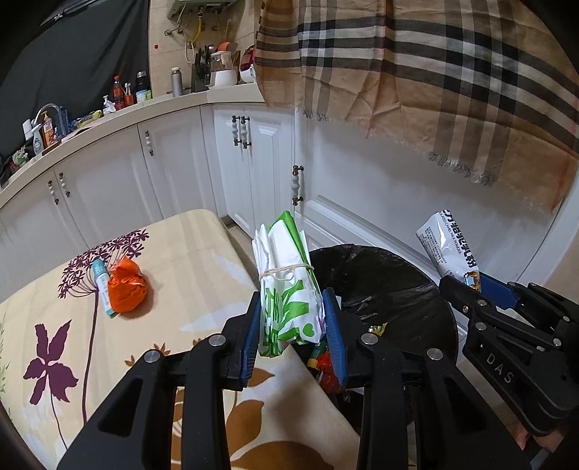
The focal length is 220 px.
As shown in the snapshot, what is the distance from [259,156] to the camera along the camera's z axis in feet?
2.282

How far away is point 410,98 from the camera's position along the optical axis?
226 millimetres

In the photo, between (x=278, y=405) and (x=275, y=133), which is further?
(x=275, y=133)

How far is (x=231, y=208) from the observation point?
3.741ft

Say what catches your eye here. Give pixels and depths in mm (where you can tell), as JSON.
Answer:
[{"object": "counter", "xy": [160, 103], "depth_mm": 654}, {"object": "black-lined trash bin", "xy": [380, 286], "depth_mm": 346}, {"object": "small blue-white tube", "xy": [101, 284]}, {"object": "plaid cloth", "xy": [415, 72], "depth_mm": 196}, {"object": "beige floral cloth", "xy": [181, 260], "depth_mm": 218}, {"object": "orange crumpled bag", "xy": [127, 286], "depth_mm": 154}]

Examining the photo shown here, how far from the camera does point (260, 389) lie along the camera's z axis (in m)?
0.125

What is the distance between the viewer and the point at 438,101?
0.197 m

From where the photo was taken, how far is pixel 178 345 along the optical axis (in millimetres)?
146

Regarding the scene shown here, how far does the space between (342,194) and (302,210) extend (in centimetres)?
16.9

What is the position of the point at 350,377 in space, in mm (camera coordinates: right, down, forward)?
(19, 44, 61)

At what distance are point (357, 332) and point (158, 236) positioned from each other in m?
0.265

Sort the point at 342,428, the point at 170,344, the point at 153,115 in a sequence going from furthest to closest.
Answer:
the point at 153,115, the point at 170,344, the point at 342,428

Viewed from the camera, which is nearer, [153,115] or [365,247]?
[365,247]

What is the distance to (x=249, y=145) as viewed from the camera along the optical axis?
0.706 metres

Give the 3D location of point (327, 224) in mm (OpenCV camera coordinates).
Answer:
(92, -47, 577)

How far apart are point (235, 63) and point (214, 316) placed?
1317mm

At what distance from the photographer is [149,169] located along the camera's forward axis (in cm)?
79.8
